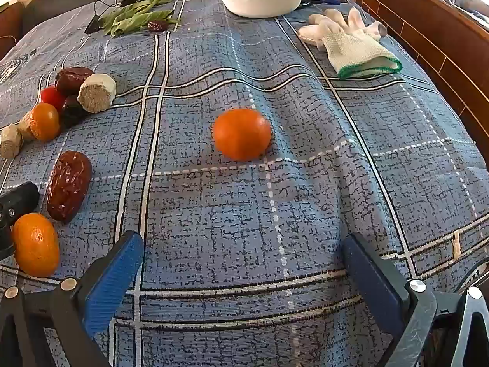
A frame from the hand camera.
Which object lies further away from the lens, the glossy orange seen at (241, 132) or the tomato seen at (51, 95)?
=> The farther one is the tomato.
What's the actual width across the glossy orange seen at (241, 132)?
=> I'd estimate 3.2cm.
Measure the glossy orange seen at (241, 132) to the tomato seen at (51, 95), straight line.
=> Looks like 17.6cm.
